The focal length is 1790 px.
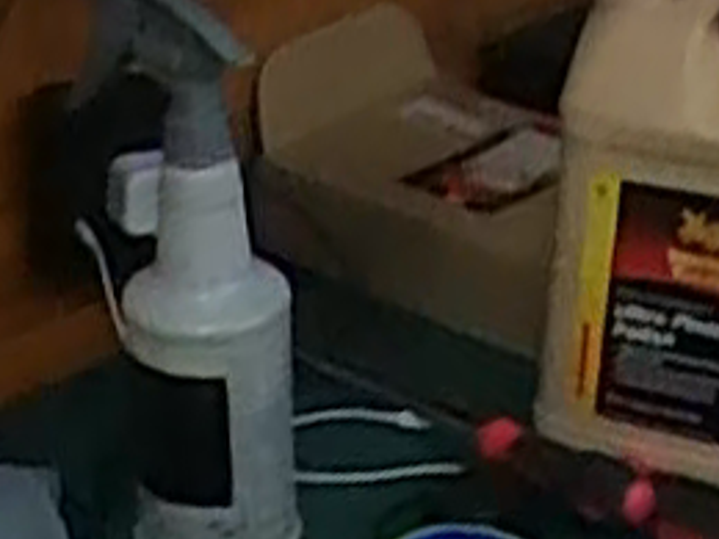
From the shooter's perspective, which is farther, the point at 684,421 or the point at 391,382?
the point at 391,382

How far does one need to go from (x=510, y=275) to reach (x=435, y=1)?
0.27 meters

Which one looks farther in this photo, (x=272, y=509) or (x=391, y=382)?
(x=391, y=382)

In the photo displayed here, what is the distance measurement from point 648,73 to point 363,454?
0.26m

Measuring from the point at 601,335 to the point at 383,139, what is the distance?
35.8 centimetres

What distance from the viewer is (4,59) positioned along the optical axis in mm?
997

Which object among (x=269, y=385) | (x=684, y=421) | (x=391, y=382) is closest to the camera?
(x=269, y=385)

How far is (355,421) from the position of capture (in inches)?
41.17

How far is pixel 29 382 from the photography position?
1.09 meters

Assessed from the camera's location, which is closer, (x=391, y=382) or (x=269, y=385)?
(x=269, y=385)

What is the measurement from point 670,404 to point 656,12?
0.681 feet

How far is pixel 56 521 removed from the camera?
35.21 inches

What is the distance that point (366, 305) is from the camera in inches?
42.97

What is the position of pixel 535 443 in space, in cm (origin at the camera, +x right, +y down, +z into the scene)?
(9.5, 9.5, 98.1)

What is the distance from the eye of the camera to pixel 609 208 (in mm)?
941

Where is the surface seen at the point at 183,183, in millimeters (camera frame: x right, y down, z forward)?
(-80, -39, 813)

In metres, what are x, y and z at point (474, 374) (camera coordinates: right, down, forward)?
(0.069, 0.064, 1.090)

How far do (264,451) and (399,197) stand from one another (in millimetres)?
309

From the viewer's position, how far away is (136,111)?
1017 millimetres

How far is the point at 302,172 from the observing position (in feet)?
4.05

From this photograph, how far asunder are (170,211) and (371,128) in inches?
18.35

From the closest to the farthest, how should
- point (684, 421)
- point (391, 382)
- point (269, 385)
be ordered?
point (269, 385) → point (684, 421) → point (391, 382)

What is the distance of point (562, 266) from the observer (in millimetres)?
992
